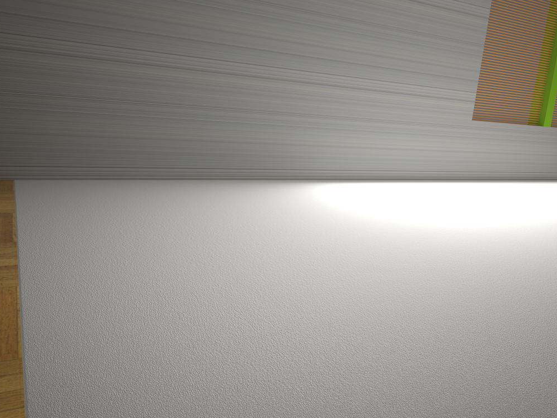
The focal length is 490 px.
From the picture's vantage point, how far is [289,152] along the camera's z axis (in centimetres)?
430

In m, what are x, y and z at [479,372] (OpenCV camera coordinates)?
(0.61, 0.50, 1.55)

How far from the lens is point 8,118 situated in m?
3.21

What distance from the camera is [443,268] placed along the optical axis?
247 cm

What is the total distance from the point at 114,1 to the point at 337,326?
2.77 meters

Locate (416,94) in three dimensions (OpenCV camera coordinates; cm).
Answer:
(137, -114, 482)

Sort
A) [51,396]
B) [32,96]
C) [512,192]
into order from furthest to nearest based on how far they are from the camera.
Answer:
1. [512,192]
2. [32,96]
3. [51,396]

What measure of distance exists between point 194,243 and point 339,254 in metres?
0.73

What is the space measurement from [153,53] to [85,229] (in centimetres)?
163

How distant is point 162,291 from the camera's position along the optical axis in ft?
6.14

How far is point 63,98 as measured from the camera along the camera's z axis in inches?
131

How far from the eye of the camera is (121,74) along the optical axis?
11.4ft

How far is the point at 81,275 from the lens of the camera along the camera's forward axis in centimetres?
194

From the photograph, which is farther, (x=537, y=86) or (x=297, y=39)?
(x=537, y=86)

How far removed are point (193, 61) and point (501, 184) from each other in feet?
12.0

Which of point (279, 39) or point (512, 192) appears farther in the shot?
point (512, 192)

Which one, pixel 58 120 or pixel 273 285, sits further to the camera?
pixel 58 120

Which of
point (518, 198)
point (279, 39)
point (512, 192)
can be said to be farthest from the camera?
point (512, 192)

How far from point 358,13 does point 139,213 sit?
2725mm

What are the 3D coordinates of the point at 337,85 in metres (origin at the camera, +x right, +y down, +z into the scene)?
(0.53, -1.11, 4.36)

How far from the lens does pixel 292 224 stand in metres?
2.95

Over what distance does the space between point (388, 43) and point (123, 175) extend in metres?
2.68

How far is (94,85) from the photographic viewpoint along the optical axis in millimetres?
3403
